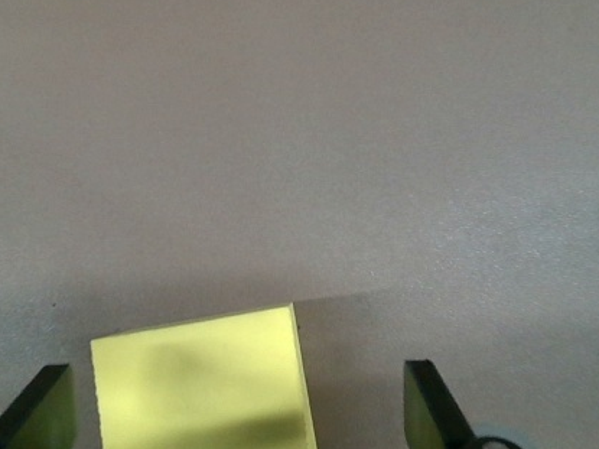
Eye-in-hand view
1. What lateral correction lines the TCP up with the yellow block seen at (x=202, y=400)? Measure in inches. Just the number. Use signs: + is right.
-0.5
